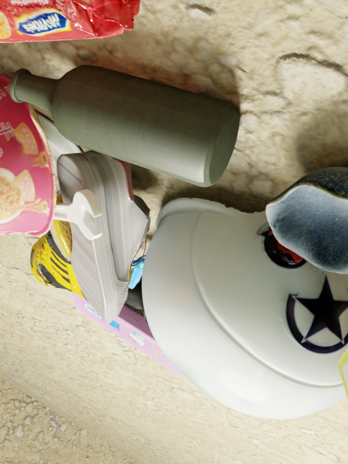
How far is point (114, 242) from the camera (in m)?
0.61
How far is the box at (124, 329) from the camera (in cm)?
93.3
